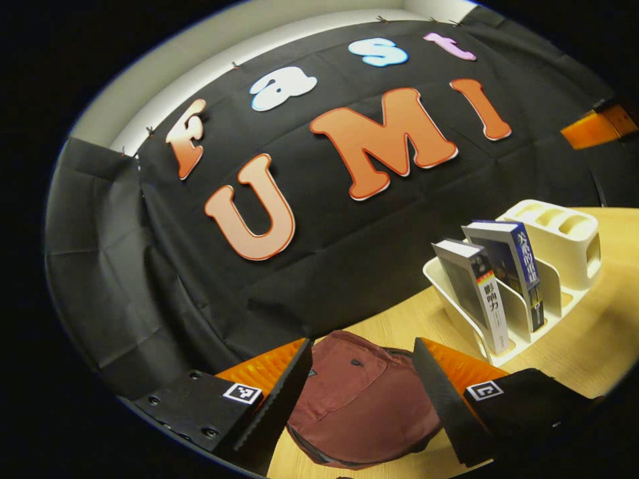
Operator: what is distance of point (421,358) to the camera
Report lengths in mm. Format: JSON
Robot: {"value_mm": 108}
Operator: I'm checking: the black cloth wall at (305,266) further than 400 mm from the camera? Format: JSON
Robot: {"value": true}
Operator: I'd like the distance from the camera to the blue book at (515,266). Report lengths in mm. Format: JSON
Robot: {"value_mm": 222}
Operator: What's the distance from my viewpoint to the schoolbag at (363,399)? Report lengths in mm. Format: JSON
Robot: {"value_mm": 277}
